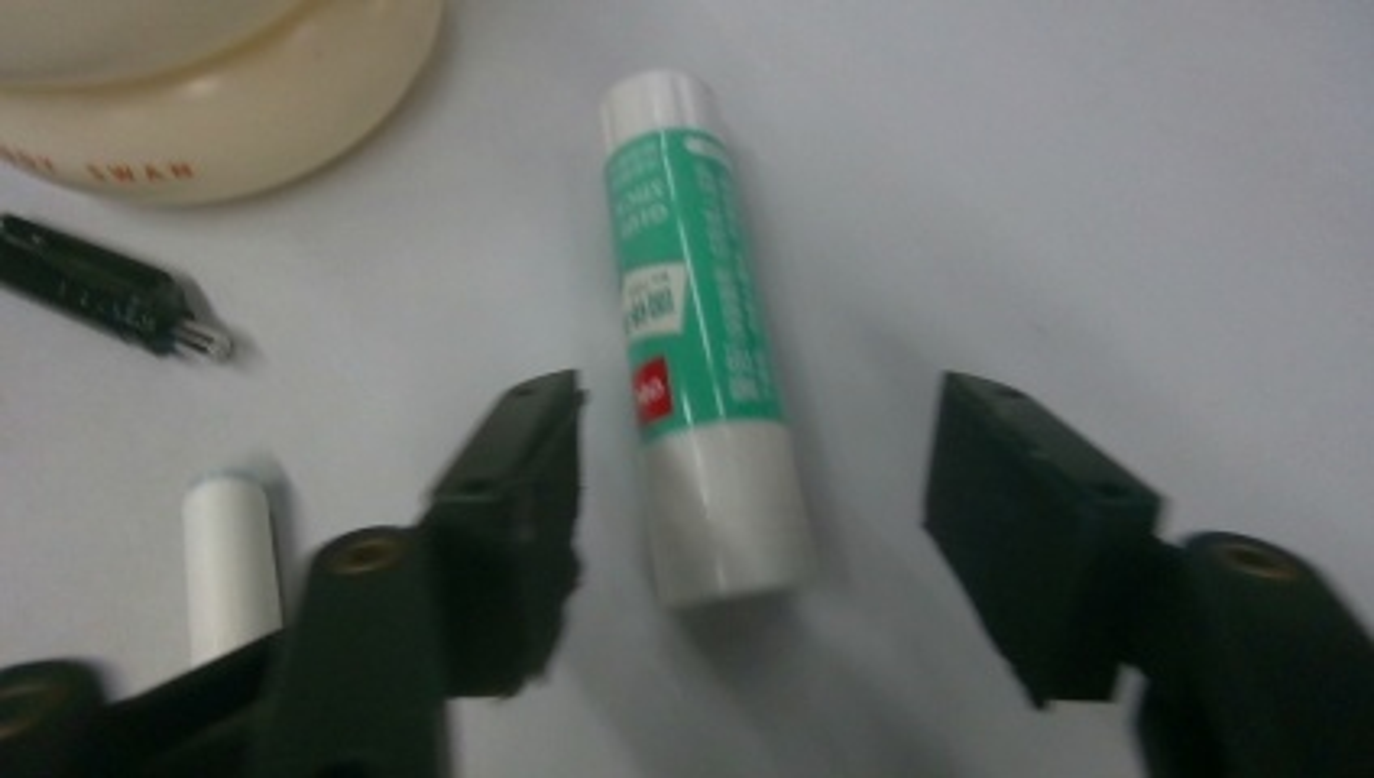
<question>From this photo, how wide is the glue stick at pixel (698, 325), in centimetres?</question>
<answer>The true width of the glue stick at pixel (698, 325) is 2.4 centimetres.</answer>
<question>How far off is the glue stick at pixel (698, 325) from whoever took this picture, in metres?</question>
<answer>The glue stick at pixel (698, 325) is at a depth of 0.115 metres.</answer>
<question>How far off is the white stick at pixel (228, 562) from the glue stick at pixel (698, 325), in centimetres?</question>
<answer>Straight-line distance, the glue stick at pixel (698, 325) to the white stick at pixel (228, 562): 8.8 centimetres.</answer>
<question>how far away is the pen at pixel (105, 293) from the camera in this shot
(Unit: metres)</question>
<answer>The depth of the pen at pixel (105, 293) is 0.134 metres.</answer>
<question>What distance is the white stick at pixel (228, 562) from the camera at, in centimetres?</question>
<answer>The white stick at pixel (228, 562) has a depth from the camera of 11.7 centimetres.</answer>
